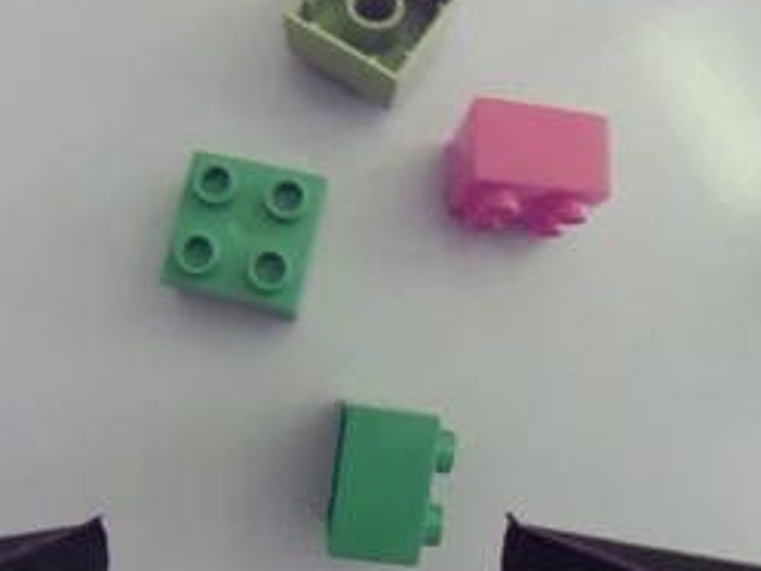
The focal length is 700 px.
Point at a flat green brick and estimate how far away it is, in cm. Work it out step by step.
Position in the image: (247, 228)
Edge pixels: (175, 215), (312, 249)
Span in the image = sqrt((312 - 175)**2 + (249 - 215)**2) = 141 px
Actual span ~ 3.1 cm
Depth = focal length * actual span / span in the image = 700 * 3.1 / 141 = 15.4 cm
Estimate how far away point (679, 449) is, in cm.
16.6
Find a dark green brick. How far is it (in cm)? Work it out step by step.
Position in the image: (394, 483)
Edge pixels: (380, 563), (401, 408)
Span in the image = sqrt((401 - 380)**2 + (563 - 408)**2) = 156 px
Actual span ~ 3.2 cm
Depth = focal length * actual span / span in the image = 700 * 3.2 / 156 = 14.4 cm
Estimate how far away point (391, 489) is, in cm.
13.8
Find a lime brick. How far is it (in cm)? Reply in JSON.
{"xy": [369, 13], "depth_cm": 15.6}
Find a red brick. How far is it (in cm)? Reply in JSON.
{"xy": [532, 164], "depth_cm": 13.7}
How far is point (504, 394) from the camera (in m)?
0.167
